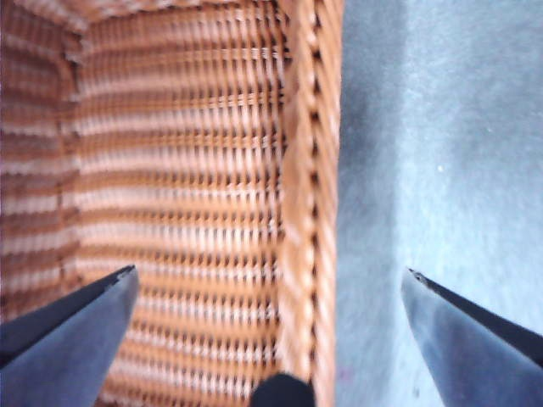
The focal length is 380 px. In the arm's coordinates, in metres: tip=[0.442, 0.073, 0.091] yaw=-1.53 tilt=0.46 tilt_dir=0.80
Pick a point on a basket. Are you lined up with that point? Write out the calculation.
Basket: at (170, 126)
Going straight down, the gripper lands at: (300, 260)
Offset right in the picture ≈ -0.084 m
Offset up in the picture ≈ 0.063 m
Picture right, in the arm's axes = (cos(yaw), sin(yaw)) = (cos(-1.53), sin(-1.53)) = (0.041, -0.999)
Picture up, in the arm's axes = (-sin(yaw), cos(yaw)) = (0.999, 0.041)
Move = offset right × picture right + offset up × picture up = -0.084 × (0.041, -0.999) + 0.063 × (0.999, 0.041) = (0.059, 0.086) m
New position = tip + move = (0.442, 0.073) + (0.059, 0.086) = (0.501, 0.159) m
Length of the move = √(0.059² + 0.086²) = 0.104 m
Lined up (within 0.02 m)? 0.104 ≥ 0.02, so no
